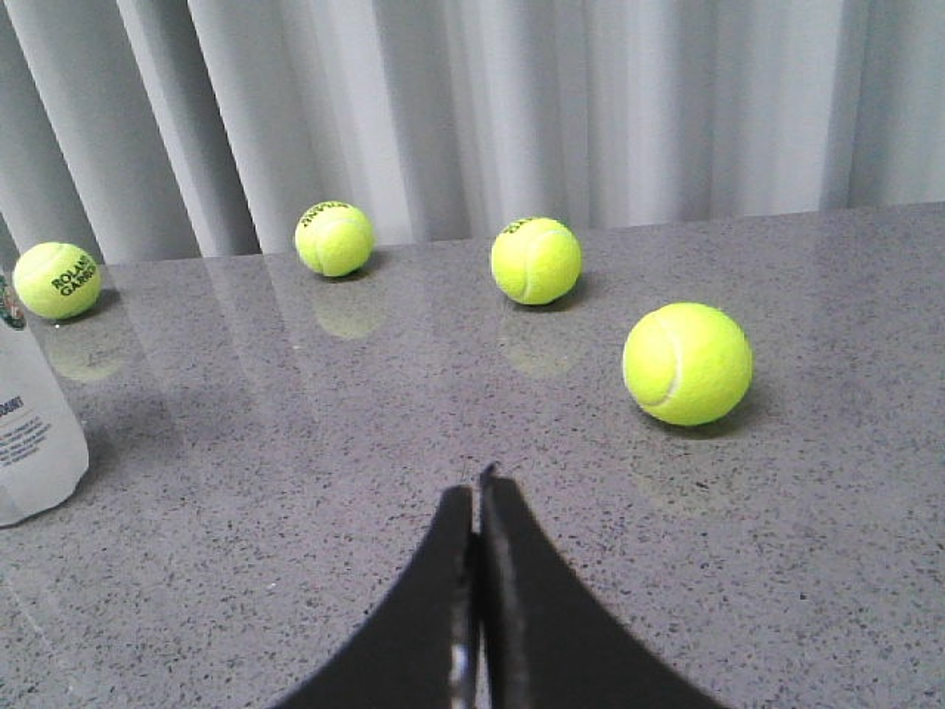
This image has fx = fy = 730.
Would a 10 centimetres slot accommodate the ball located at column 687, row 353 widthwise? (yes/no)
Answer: Yes
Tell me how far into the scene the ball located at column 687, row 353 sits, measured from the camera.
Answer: 36.8 centimetres
